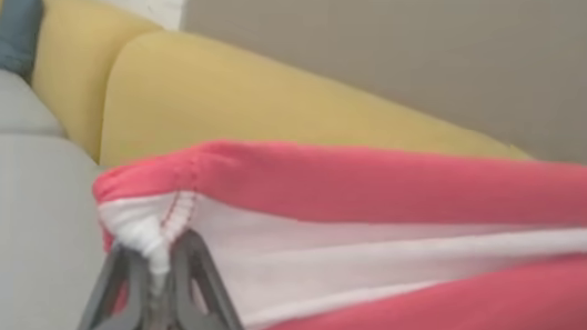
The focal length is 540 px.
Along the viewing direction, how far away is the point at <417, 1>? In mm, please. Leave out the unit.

1066

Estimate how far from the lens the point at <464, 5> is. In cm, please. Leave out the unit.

99.4

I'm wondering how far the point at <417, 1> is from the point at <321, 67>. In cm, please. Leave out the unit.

25.9

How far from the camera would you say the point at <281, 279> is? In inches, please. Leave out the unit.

4.5

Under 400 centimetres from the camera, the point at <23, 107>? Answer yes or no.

yes

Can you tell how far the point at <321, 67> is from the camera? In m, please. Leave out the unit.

1.257

